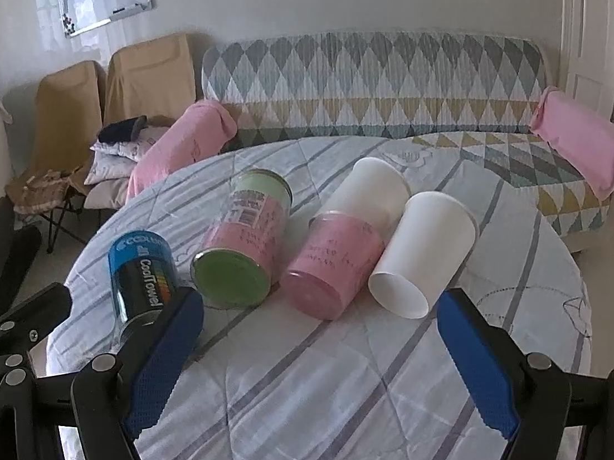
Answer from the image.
Q1. Starting at the white paper cup at (434, 236) and applying the offset to the pink cup at (341, 251) twice, on which side of the pink cup at (341, 251) do you land, right or left?
1) left
2) right
A1. 1)

Q2. If this shot were displayed unmirrored, unlike a selfie preview, is the green-lidded pink-labelled can at (233, 264) on the left or right of the white paper cup at (434, 236)?
1) right
2) left
A2. 2)

Q3. If this photo were rotated 180 degrees, would the pink cup at (341, 251) end up to the left or right of the green-lidded pink-labelled can at (233, 264)?
1) right
2) left
A3. 2)

